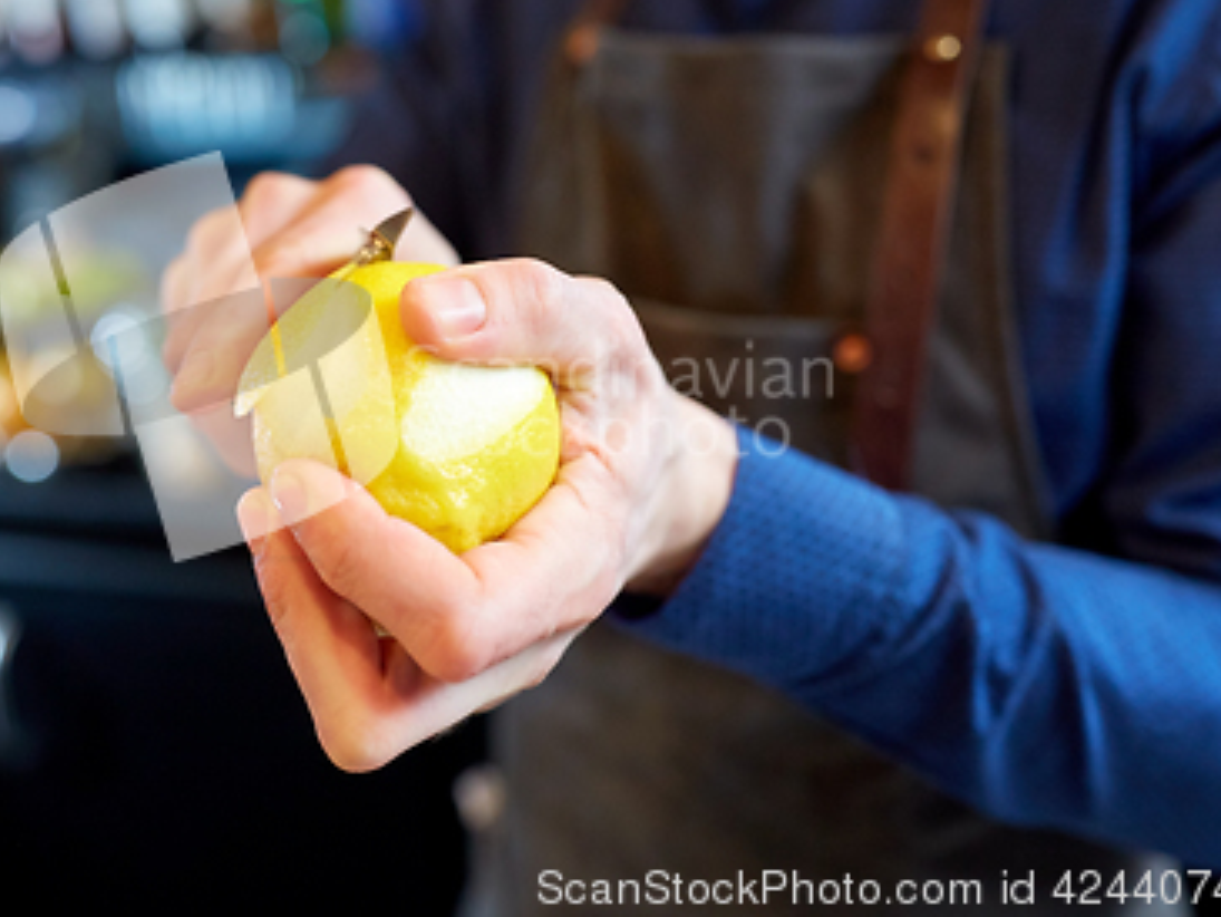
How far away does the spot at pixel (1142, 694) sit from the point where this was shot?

Approximately 55.9 cm.

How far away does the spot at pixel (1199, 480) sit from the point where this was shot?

Approximately 57.8 cm.

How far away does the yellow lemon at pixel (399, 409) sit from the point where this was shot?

Approximately 40.2 cm.

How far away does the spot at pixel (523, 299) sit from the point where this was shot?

Approximately 38.9 cm.

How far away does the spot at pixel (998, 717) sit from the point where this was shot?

Approximately 55.8 cm.

